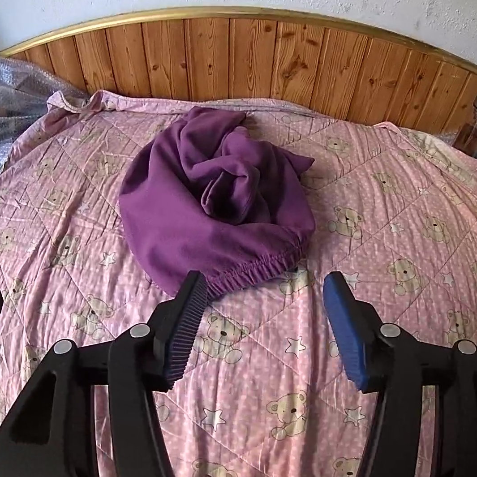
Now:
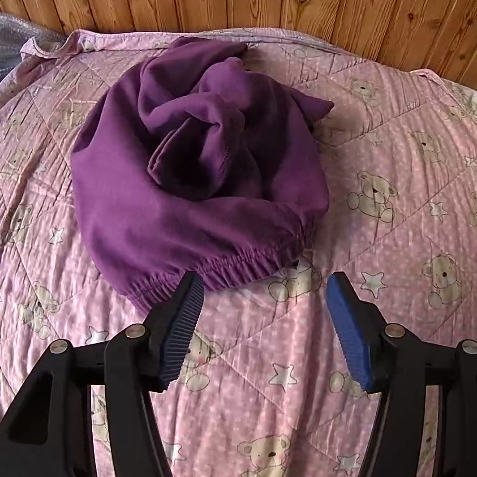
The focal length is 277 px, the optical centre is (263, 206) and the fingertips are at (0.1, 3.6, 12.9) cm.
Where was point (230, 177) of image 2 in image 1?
[251, 211]
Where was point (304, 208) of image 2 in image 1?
[300, 229]
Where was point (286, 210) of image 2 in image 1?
[289, 231]
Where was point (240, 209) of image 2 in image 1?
[260, 230]
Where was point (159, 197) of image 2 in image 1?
[210, 222]
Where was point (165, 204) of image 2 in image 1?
[215, 226]
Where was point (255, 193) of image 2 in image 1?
[267, 221]
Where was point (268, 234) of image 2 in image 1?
[279, 245]
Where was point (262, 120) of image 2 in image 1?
[268, 173]
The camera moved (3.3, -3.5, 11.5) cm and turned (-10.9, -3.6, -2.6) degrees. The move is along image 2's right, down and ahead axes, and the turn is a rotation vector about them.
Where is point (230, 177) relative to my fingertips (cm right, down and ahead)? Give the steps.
Match in image 1: (251, 211)
Lens distortion: small
Without the rotation = (251, 211) rotated by (10.9, 3.6, 2.6) degrees = (269, 158)
Parallax in x = 269 - 230 = 39 px
Pixels from centre = 269 - 263 = 6 px
Depth = (focal length · move right - pixels from centre · move ahead) / parallax = (277 · 3.3 - 6 · 11.5) / 39 = (914.1 - 69) / 39 = 845.1 / 39 = 21.7 cm
Right of the camera = (x - centre x) · depth / focal length = (230 - 263) · 21.7 / 277 = -2.6 cm
Down from the camera = (y - centre y) · depth / focal length = (177 - 206) · 21.7 / 277 = -2.3 cm
Offset = (right, down, depth) - fingertips = (-2.6, -2.3, 21.7) - (0.1, 3.6, 12.9) = (-2.7, -5.9, 8.8) cm
Between the fingers? no
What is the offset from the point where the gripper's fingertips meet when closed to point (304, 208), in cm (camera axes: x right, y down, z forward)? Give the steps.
Match in image 1: (300, 229)
Lens distortion: small
Without the rotation = (300, 229) rotated by (10.9, 3.6, 2.6) degrees = (318, 178)
Parallax in y = 178 - 208 = -30 px
Pixels from centre = 178 - 206 = -28 px
Depth = (focal length · move down - pixels from centre · move ahead) / parallax = (277 · (-3.5) - (-28) · 11.5) / (-30) = (-969.5 - (-322)) / (-30) = -647.5 / (-30) = 21.6 cm
Right of the camera = (x - centre x) · depth / focal length = (304 - 263) · 21.6 / 277 = 3.2 cm
Down from the camera = (y - centre y) · depth / focal length = (208 - 206) · 21.6 / 277 = 0.2 cm
Offset = (right, down, depth) - fingertips = (3.2, 0.2, 21.6) - (0.1, 3.6, 12.9) = (3.1, -3.4, 8.7) cm
Between the fingers? no
